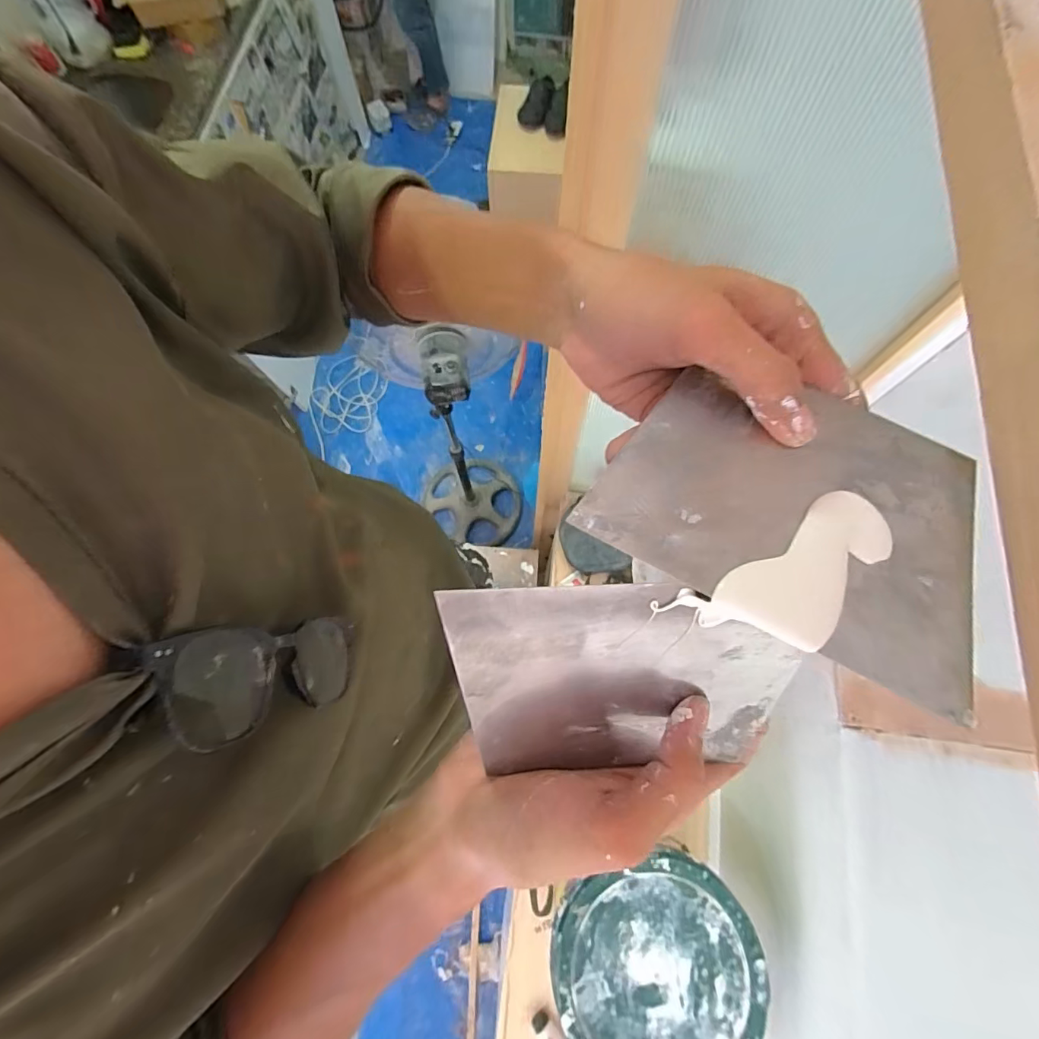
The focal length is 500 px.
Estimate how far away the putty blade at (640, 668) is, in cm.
19.2
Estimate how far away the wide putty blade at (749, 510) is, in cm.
18.4
